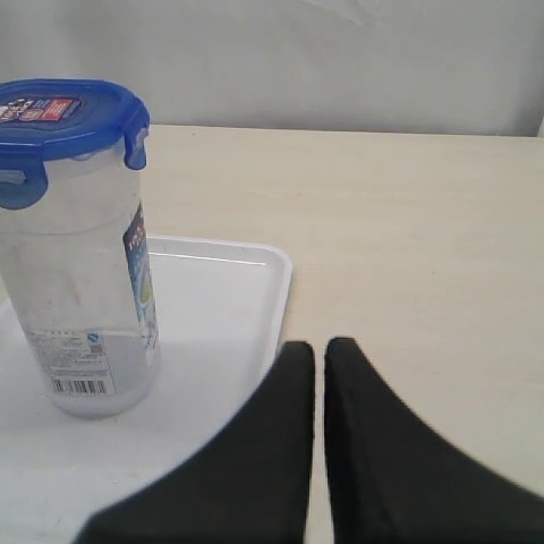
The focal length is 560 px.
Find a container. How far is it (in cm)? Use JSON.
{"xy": [47, 155], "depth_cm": 22.7}
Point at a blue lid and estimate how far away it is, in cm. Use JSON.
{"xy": [7, 127], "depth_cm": 23.7}
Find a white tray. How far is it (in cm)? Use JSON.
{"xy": [26, 469], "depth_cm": 31.3}
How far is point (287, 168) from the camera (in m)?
0.626
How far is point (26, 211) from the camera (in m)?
0.242
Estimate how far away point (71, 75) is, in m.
0.684
